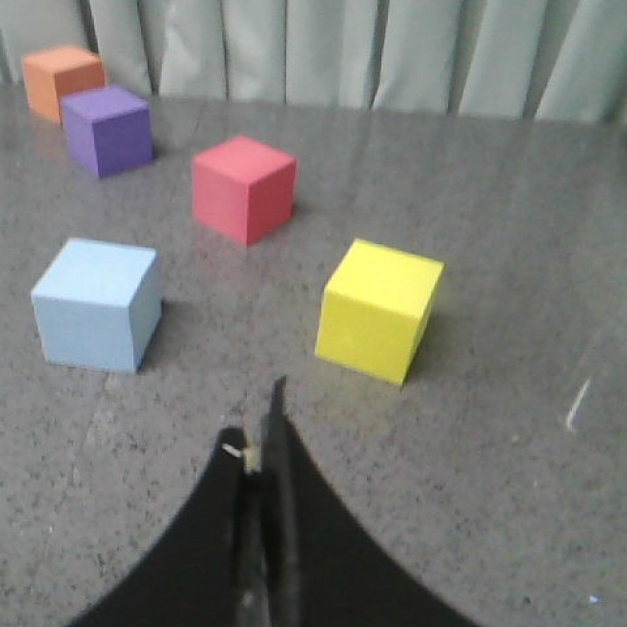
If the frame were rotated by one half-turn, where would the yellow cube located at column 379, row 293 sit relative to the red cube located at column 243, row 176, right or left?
left

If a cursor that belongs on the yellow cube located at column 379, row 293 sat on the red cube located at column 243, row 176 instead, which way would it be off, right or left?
left

